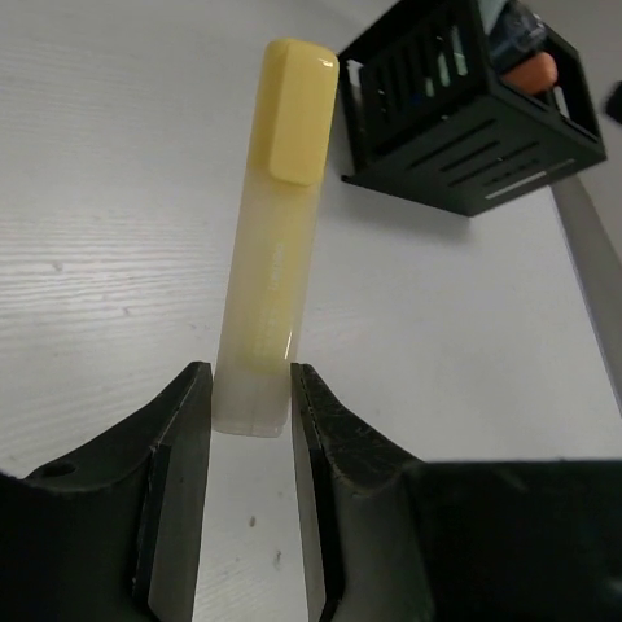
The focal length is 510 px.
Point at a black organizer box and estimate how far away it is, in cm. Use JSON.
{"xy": [452, 139], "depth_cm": 36.0}
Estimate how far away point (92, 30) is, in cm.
29.6
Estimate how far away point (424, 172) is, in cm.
40.8
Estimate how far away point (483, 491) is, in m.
0.033
